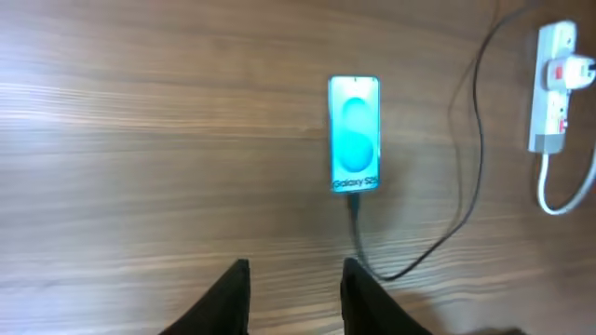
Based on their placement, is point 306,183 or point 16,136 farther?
point 306,183

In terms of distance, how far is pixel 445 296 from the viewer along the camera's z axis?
18.99 inches

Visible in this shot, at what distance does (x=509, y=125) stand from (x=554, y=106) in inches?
2.97

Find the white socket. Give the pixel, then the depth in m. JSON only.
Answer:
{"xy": [549, 112], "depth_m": 0.479}

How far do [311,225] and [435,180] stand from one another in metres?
0.202

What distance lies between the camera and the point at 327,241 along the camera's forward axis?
0.392 meters

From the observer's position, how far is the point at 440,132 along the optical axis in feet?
1.428

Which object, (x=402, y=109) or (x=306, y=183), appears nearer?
(x=306, y=183)

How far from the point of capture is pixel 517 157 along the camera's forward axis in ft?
1.639

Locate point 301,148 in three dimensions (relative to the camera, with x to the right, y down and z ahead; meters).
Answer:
(0.003, -0.024, 0.363)

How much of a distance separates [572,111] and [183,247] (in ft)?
2.218

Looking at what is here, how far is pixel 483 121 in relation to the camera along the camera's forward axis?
1.516 ft

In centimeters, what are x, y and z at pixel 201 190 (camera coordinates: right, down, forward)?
(-10.6, 2.4, 32.8)

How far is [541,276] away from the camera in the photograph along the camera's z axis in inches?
22.28

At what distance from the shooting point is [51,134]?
0.275 meters

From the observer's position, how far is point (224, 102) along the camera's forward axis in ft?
1.069

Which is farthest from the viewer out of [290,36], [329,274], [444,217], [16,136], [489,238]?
[489,238]

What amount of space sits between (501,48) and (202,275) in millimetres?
530
